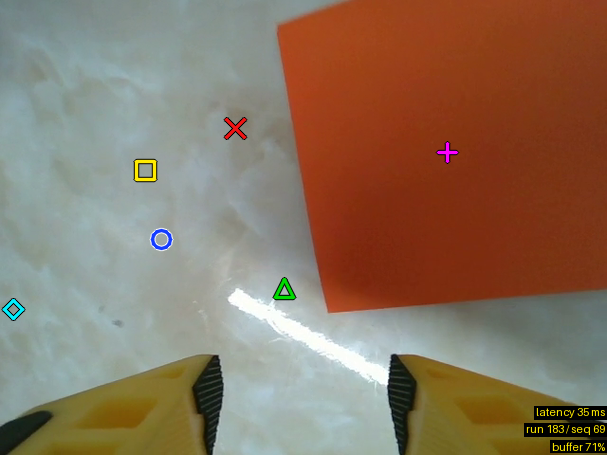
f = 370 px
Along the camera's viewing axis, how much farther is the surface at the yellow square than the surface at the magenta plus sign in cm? Approx. 3.4 centimeters.
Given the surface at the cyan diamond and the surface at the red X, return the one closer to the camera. The surface at the red X.
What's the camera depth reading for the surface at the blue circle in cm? Approx. 14.7 centimeters.
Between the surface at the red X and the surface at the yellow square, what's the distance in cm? Approx. 4.2 centimeters.
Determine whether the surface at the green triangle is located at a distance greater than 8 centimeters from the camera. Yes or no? Yes.
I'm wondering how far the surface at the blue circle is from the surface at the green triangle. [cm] Approx. 5.4 centimeters.
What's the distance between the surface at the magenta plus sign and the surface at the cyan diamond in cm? Approx. 20.6 centimeters.
